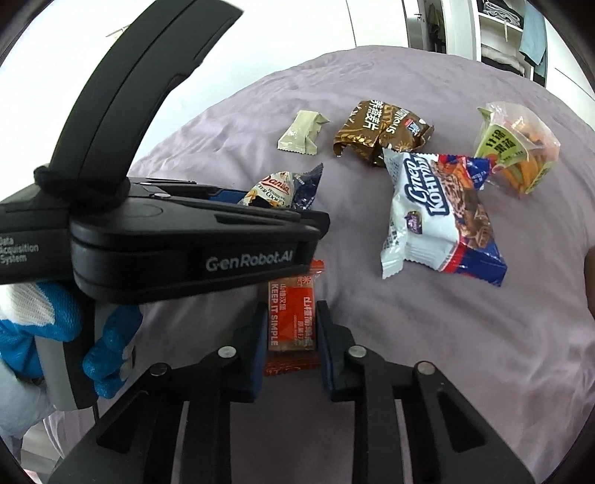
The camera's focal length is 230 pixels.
**Question:** Give me the direct distance from the small orange snack bar wrapper at x=292, y=320 to pixel x=402, y=90. [cm] Answer in JSON.
**Answer:** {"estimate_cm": 33.0}

**Question:** What is the true 3D distance from pixel x=347, y=340 to pixel x=442, y=238 in cm? Answer in JSON.
**Answer:** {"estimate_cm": 6.1}

**Question:** closest to cam between pixel x=442, y=238 and the small orange snack bar wrapper at x=292, y=320? Answer in JSON.
**Answer:** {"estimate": "pixel x=442, y=238"}

**Question:** I want to know how far pixel x=204, y=118 is from the camera. [cm] Answer in JSON.
**Answer:** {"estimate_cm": 33.0}

**Question:** Does pixel x=283, y=323 appear deeper in the image than pixel x=163, y=108? Answer in JSON.
**Answer:** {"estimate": false}

**Question:** Tell me the distance from the camera to pixel x=347, y=340. [cm] Answer in JSON.
**Answer:** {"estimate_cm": 8.6}

**Question:** Distance of pixel x=402, y=90 from camera < 40 cm? Answer in JSON.
**Answer:** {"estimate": true}

